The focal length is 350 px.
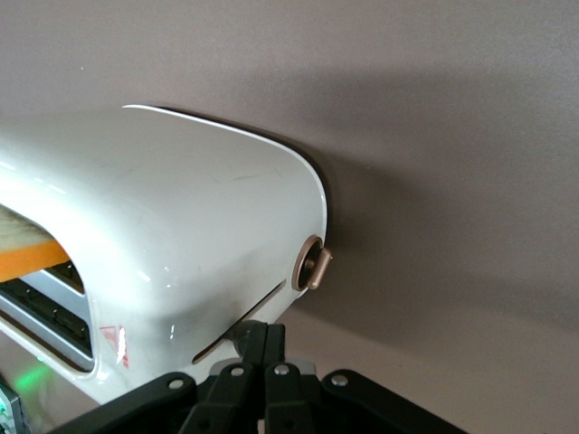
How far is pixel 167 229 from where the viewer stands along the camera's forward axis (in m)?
0.142

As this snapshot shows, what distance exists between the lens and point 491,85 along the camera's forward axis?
0.196 m

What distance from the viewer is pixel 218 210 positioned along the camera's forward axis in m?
0.165

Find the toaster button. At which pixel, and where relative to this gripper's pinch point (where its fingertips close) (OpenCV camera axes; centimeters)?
[313, 263], offset (2.3, -2.2, 8.0)

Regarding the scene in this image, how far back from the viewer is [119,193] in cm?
14.6

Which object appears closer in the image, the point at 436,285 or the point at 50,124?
the point at 50,124

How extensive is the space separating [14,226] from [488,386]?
310 mm

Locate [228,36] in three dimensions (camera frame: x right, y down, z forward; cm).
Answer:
(-5.0, -13.8, 26.3)

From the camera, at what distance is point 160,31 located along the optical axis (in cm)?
29.0

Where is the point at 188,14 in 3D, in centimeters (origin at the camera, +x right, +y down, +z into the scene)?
(-8.3, -16.1, 27.4)

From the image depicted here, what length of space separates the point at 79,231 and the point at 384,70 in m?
0.192

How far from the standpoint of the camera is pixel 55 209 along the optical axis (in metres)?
0.142

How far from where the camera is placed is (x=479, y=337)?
0.242m

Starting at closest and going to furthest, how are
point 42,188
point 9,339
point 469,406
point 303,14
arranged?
point 42,188, point 303,14, point 469,406, point 9,339

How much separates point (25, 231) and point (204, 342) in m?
0.100

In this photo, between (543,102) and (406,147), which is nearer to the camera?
(543,102)

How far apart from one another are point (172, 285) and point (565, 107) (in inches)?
8.50

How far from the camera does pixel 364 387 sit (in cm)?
10.0
